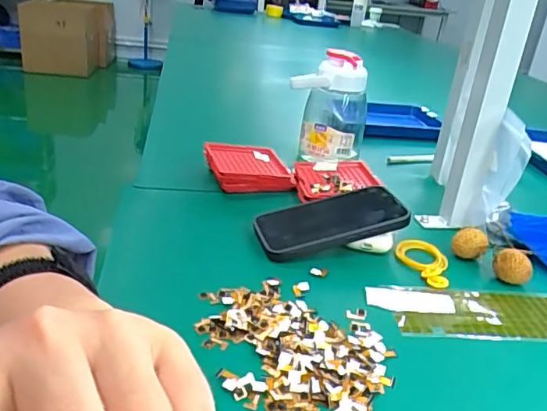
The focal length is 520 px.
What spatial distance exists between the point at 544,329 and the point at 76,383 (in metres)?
0.490

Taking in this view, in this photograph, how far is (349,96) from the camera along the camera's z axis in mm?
780

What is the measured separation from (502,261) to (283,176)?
27.5 cm

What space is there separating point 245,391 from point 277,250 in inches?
7.26

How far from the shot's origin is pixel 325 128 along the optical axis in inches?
29.09

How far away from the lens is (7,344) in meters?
0.137

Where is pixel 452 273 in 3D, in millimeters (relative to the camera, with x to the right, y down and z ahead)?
(199, 75, 592)

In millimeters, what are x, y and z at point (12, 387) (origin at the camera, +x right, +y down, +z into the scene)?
(-67, 47, 132)

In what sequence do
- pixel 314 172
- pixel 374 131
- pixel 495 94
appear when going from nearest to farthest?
1. pixel 495 94
2. pixel 314 172
3. pixel 374 131

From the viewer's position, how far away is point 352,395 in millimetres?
375

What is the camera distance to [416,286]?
0.523 meters

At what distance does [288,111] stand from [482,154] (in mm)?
613

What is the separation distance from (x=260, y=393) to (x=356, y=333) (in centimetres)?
11.0

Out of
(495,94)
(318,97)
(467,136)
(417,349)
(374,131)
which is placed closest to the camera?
(417,349)

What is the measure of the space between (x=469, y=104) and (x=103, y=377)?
0.610m

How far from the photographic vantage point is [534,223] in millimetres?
640

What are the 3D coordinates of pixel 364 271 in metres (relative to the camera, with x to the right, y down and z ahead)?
(0.093, 0.068, 0.541)

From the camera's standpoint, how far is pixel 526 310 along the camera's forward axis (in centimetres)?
52.6

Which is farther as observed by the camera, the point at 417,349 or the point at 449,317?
the point at 449,317

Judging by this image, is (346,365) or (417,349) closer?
(346,365)

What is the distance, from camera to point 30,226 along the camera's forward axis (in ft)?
0.961

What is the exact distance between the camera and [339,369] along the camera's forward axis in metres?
0.392

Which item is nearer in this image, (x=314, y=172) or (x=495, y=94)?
(x=495, y=94)
